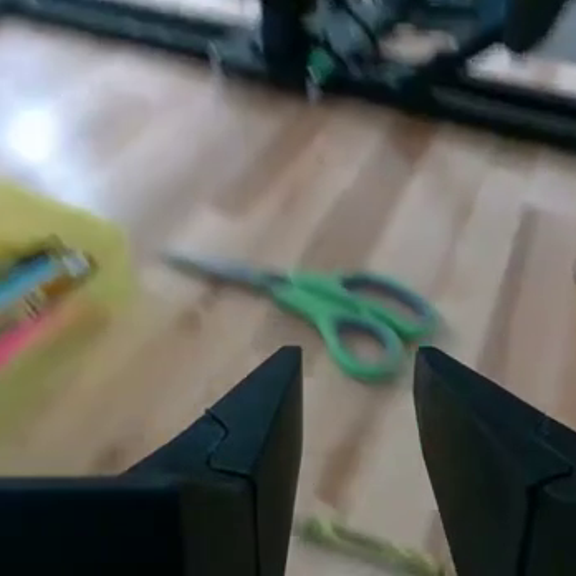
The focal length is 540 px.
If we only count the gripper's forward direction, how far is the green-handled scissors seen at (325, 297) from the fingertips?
0.225 meters

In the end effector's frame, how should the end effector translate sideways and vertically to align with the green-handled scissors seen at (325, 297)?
0.006 meters left, 0.071 meters down

